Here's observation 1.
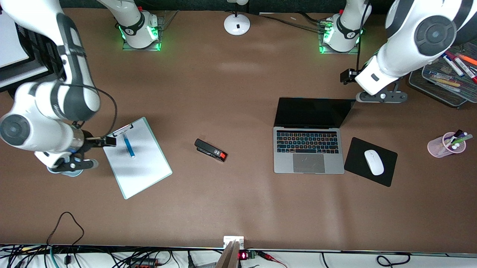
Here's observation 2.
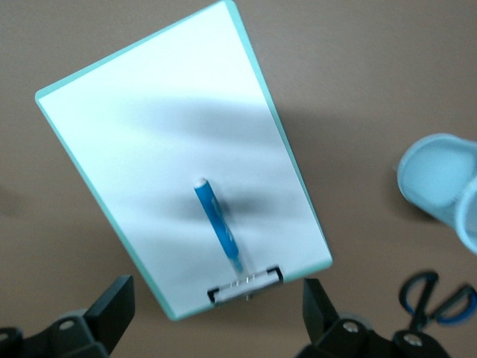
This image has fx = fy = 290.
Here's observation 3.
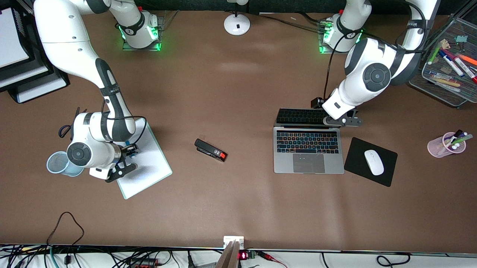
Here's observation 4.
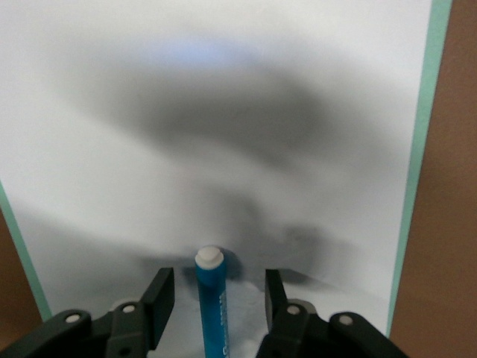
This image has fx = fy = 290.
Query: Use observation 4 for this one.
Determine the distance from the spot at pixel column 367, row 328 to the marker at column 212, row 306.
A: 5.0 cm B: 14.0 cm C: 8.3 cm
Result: C
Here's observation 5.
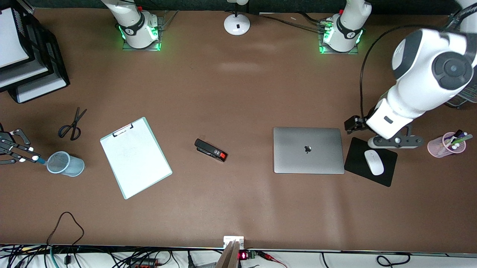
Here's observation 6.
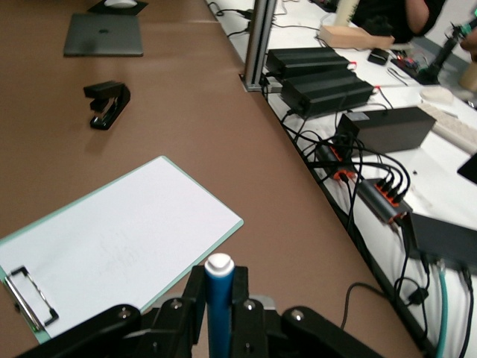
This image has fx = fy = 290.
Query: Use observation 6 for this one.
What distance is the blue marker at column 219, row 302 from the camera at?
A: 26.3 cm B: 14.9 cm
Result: B
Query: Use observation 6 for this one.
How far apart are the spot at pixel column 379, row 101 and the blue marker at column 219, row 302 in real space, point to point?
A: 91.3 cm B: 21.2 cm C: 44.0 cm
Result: A
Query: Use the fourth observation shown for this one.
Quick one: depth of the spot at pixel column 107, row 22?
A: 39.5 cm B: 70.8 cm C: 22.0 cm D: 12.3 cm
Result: D
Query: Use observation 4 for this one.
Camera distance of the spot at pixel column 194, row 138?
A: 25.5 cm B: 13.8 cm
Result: B
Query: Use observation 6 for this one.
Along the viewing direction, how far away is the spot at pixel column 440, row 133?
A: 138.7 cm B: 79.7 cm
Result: B
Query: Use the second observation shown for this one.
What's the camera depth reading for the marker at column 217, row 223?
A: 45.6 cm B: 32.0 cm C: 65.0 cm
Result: B
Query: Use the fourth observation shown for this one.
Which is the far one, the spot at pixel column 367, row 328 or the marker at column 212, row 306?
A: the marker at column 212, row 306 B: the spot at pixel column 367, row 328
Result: A
